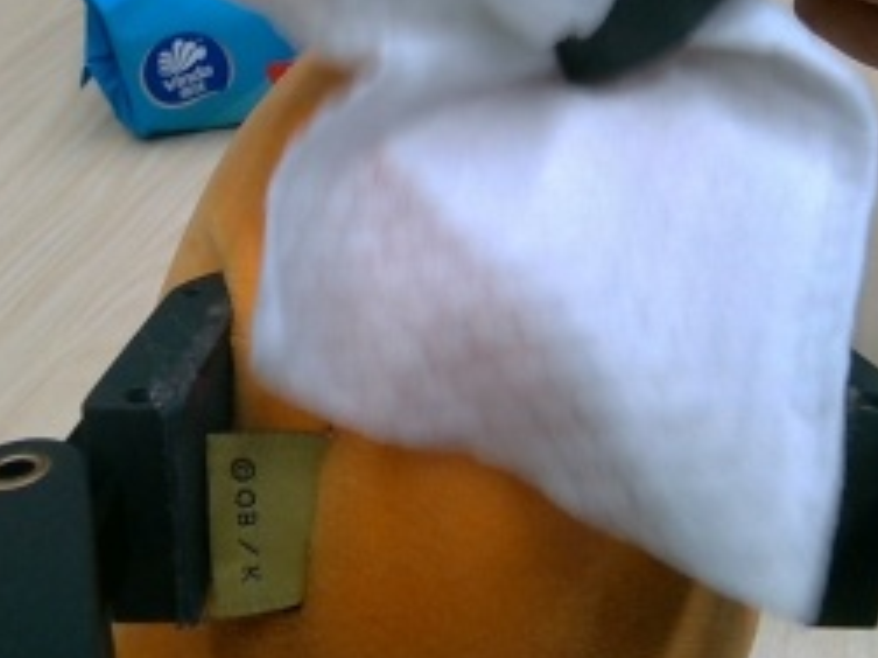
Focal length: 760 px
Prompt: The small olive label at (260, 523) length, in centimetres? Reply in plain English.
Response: Measured along its longest side, the small olive label at (260, 523) is about 1.9cm.

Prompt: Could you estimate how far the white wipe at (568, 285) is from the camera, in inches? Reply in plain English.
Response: The distance between the lens and the white wipe at (568, 285) is 3.0in.

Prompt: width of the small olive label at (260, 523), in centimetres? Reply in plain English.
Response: The estimated width of the small olive label at (260, 523) is 1.0cm.

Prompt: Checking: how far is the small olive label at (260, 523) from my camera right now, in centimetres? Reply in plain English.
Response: Along the camera's viewing axis, the small olive label at (260, 523) is 7.8cm out.

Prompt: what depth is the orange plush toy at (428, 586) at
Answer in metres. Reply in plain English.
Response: Along the camera's viewing axis, the orange plush toy at (428, 586) is 0.073m out.

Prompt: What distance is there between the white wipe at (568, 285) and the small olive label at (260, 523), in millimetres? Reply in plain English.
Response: The distance of the white wipe at (568, 285) from the small olive label at (260, 523) is about 40mm.

